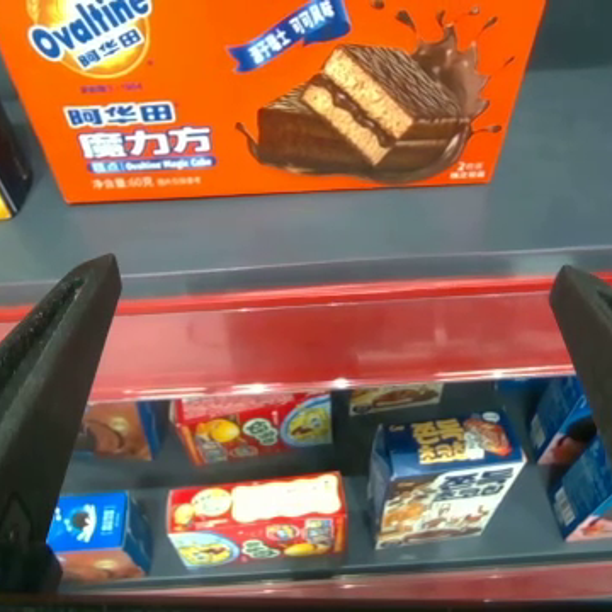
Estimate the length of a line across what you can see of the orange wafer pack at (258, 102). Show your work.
Physical span ~ 17.6 cm
Edges: (22, 102), (515, 102)
Apparent span = 515 - 22 = 493 px
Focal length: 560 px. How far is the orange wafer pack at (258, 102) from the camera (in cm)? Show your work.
Distance from the camera = focal length * physical span / apparent span = 560 * 17.6 / 493 = 20.0 cm
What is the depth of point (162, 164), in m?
0.216
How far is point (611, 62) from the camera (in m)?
0.289
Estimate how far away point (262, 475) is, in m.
0.579
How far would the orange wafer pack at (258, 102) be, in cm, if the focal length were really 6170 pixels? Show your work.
Distance from the camera = focal length * physical span / apparent span = 6170 * 17.6 / 493 = 220.3 cm
